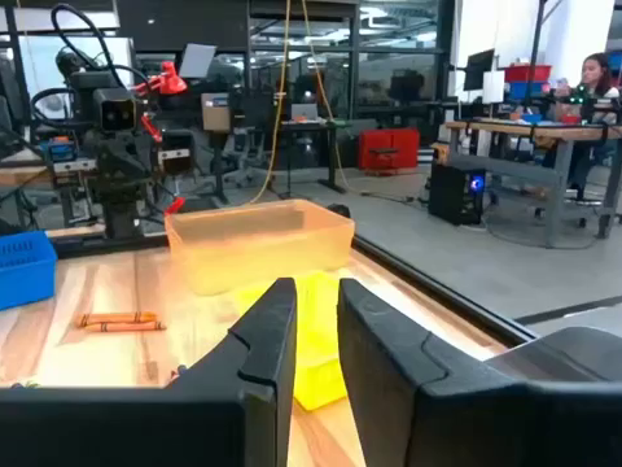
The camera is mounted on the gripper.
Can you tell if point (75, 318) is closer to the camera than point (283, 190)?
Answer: Yep
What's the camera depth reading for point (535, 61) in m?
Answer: 3.72 metres
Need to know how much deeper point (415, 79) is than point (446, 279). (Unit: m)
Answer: 2.77 metres
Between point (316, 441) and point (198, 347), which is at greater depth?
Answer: Point (198, 347)
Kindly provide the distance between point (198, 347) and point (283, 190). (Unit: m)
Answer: 4.45 metres
